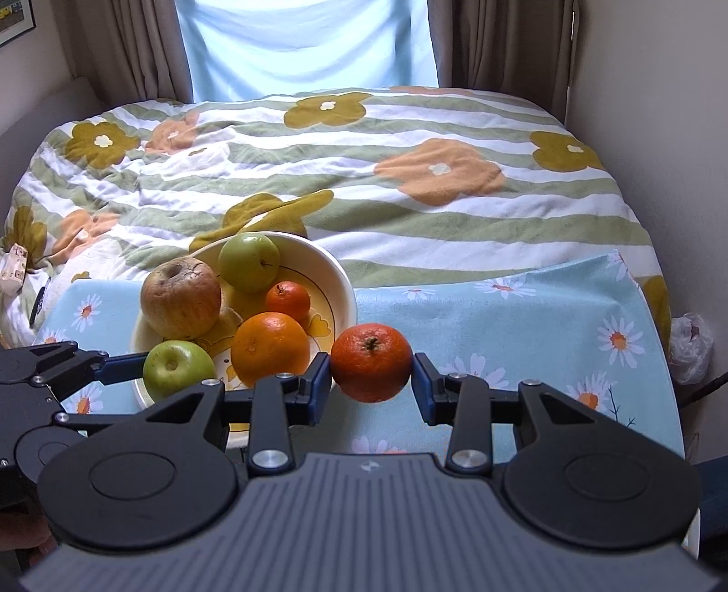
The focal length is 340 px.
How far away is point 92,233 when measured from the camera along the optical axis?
28.63 inches

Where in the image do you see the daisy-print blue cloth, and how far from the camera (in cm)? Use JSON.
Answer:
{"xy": [546, 318], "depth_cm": 27.2}

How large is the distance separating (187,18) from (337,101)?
0.96 m

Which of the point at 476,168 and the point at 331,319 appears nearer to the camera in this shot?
the point at 331,319

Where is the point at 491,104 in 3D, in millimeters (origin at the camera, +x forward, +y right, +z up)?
(965, 408, 587)

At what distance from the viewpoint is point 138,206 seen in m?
0.79

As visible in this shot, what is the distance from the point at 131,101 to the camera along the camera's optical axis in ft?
3.79

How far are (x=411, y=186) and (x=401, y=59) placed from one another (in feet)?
3.11

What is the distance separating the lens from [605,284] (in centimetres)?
28.7

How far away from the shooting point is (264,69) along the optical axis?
1.26 m

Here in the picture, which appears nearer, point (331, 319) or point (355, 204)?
point (331, 319)

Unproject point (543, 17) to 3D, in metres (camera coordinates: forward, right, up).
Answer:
(0.854, 0.656, 0.992)

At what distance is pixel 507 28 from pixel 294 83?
36.86 inches

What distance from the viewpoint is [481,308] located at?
28.5cm

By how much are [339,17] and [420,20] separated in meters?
0.34

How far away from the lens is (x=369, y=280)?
0.55 metres

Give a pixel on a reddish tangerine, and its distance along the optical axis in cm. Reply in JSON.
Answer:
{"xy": [371, 362], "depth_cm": 12.9}

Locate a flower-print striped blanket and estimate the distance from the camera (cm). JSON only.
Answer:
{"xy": [364, 182], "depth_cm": 71.3}

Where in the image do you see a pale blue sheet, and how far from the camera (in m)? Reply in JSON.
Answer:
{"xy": [305, 45], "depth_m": 1.189}

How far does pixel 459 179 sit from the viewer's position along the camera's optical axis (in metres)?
0.69

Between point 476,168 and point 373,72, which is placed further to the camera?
point 373,72
